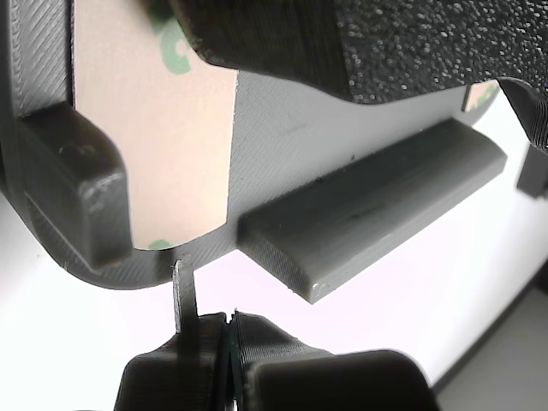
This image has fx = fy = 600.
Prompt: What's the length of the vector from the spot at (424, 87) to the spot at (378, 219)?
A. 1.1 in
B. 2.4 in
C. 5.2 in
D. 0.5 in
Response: B

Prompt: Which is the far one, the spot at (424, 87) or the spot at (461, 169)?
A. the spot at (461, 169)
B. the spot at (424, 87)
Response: A

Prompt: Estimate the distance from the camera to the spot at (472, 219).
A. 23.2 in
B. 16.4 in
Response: B

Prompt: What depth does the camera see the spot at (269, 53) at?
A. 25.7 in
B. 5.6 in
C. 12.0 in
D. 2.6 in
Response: D

